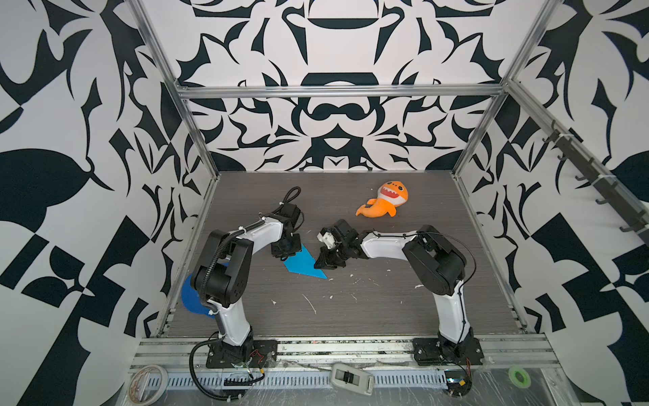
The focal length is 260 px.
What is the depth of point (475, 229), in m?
1.07
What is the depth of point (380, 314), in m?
0.83
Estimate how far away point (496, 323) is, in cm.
81.9
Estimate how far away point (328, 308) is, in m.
0.84
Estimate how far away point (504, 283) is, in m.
0.95
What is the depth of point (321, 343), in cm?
78.4
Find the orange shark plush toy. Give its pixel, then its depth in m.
(390, 194), 1.048 m
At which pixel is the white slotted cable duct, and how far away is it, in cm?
(297, 381), 71.4 cm
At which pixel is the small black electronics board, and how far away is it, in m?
(459, 382), 0.717 m
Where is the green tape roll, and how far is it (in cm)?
(526, 383), 70.5 cm
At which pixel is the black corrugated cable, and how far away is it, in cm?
(196, 381), 68.5 cm
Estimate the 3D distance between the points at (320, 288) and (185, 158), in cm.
75.2
